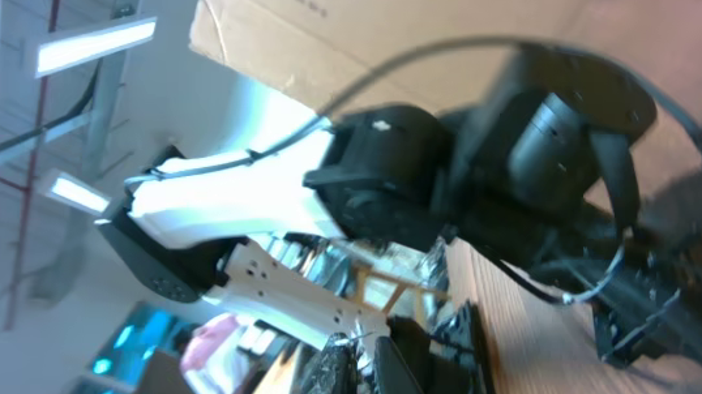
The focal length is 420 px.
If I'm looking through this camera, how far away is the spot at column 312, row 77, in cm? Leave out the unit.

98.0

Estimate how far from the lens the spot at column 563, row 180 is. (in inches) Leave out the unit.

8.1

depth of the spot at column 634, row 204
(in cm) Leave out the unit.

20.5

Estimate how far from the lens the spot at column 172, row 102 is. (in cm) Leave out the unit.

451.4

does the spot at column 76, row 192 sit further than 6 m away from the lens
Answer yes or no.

No.

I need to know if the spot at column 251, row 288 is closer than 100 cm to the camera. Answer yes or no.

Yes.

